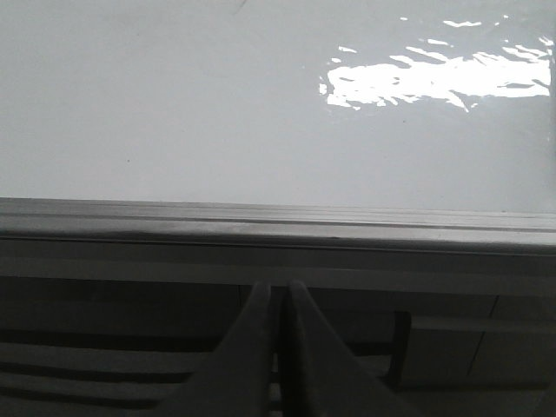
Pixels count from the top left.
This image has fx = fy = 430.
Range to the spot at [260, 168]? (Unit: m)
0.25 metres
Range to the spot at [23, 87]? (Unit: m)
0.27 metres
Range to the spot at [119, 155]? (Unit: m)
0.26 metres
